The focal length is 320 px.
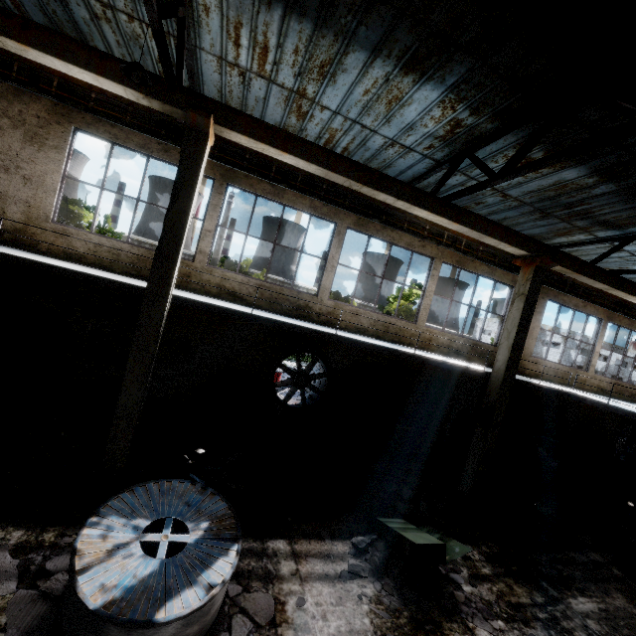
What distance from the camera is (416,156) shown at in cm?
914

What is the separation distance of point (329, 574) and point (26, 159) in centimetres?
1205

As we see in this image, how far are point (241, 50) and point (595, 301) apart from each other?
17117 millimetres

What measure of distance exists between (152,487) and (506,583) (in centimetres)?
743

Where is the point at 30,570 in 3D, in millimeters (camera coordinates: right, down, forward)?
(-4036, 3548, 4461)

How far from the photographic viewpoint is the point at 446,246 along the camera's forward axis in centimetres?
1209

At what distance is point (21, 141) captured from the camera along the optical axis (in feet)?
27.0

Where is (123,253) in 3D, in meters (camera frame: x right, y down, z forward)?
(-5.59, -1.85, 9.16)

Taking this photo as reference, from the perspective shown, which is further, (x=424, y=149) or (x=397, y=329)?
(x=397, y=329)

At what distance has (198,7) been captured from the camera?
6.10 meters

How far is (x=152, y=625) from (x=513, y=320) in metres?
10.6

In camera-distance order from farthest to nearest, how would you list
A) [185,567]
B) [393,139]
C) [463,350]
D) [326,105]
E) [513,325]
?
[463,350]
[513,325]
[393,139]
[326,105]
[185,567]

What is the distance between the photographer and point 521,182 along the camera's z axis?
29.8 ft

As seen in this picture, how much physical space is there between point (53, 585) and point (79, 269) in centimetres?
570

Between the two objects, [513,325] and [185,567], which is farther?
[513,325]

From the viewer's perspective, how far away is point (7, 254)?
252 inches

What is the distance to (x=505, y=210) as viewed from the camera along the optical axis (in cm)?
1096

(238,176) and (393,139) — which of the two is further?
(238,176)

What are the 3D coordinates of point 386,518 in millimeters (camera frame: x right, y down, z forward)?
(1539, 4526, 7188)

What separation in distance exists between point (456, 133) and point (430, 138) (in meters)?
0.66

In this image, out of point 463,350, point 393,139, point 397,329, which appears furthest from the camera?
point 463,350

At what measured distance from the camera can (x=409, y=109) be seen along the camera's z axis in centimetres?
736

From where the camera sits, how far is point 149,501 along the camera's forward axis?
4.79m
